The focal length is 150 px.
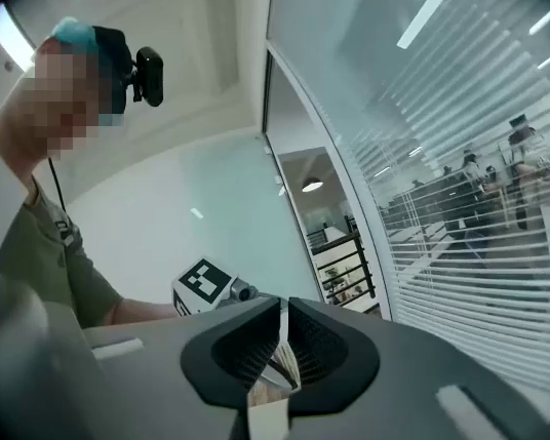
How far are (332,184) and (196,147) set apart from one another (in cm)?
390.0

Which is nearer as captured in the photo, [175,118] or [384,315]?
[384,315]

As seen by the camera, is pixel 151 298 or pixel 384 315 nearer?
pixel 384 315

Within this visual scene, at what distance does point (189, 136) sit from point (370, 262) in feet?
7.224

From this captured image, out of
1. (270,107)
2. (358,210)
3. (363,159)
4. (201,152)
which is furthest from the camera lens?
(201,152)

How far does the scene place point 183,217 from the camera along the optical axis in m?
1.357

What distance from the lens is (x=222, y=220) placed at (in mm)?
1378

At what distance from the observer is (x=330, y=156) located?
54.5cm

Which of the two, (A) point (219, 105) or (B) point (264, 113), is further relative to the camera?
(A) point (219, 105)

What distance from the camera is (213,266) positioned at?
0.697 ft

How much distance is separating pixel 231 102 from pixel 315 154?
1.361m

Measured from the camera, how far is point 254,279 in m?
1.327

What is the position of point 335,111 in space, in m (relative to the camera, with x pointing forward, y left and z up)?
(0.451, -0.203, 0.379)

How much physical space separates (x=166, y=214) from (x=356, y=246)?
215.3 centimetres

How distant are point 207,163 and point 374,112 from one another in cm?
148.7

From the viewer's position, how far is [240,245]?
4.463ft

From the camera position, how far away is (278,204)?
144.1cm

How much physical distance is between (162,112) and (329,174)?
4172 mm

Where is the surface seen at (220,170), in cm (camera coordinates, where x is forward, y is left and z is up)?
(144.0, 53.6, 48.0)

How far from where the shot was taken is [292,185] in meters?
3.924

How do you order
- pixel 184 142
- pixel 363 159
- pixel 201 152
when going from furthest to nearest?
1. pixel 184 142
2. pixel 201 152
3. pixel 363 159

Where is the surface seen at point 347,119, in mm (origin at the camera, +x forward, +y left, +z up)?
(418, -228, 325)

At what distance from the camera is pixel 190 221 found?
1358 mm
